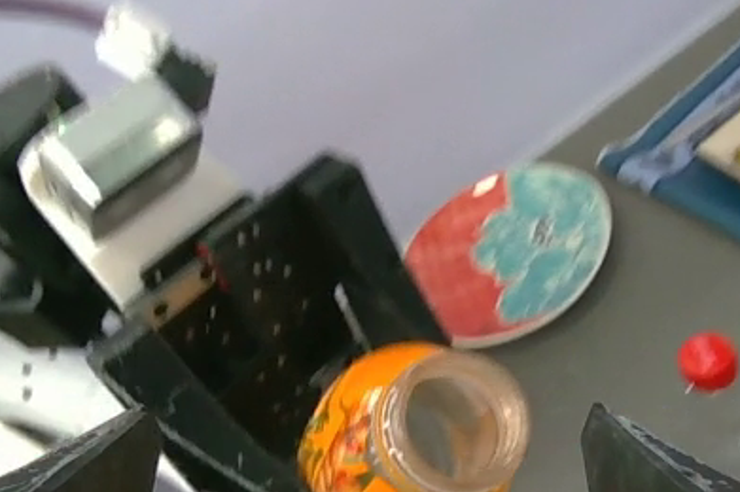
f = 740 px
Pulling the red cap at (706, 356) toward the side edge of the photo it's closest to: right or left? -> right
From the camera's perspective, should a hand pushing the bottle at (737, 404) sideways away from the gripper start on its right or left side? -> left
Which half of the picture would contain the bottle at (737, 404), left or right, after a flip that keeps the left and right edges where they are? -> right
